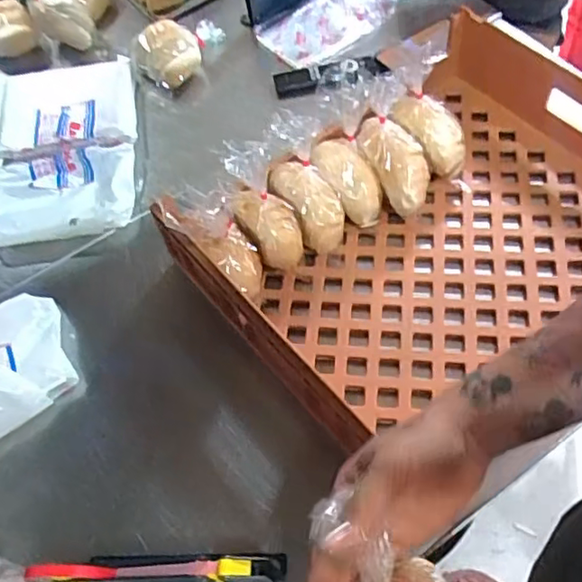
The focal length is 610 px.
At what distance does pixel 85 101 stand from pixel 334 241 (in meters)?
0.475

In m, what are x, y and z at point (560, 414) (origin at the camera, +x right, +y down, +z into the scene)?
(0.185, 0.084, 0.405)

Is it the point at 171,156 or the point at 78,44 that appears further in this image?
the point at 78,44

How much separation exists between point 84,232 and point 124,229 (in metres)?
0.052

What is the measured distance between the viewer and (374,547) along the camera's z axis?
352 mm

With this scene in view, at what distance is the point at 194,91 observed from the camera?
3.476 ft

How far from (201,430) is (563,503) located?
2.885 feet

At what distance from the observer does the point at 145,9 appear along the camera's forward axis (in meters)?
1.140

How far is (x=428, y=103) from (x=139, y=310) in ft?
1.539

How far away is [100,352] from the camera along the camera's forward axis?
79.3 cm

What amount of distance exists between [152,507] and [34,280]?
0.357 meters

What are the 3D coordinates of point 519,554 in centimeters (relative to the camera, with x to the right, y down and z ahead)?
(46.3, 53.4, 118.3)

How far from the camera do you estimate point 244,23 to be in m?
1.078

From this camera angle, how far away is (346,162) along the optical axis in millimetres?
791

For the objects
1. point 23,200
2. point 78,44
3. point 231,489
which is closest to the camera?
point 231,489

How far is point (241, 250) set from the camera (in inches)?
28.73

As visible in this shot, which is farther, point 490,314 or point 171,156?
point 171,156

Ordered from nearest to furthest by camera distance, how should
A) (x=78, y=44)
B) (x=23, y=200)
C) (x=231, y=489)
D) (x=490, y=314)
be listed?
(x=231, y=489) < (x=490, y=314) < (x=23, y=200) < (x=78, y=44)

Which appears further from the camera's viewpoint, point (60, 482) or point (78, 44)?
point (78, 44)

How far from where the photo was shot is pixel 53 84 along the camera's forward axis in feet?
3.306

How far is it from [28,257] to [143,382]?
0.830 feet

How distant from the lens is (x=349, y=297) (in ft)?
2.556

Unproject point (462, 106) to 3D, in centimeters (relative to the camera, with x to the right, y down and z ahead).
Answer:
(25.5, -27.3, 92.3)
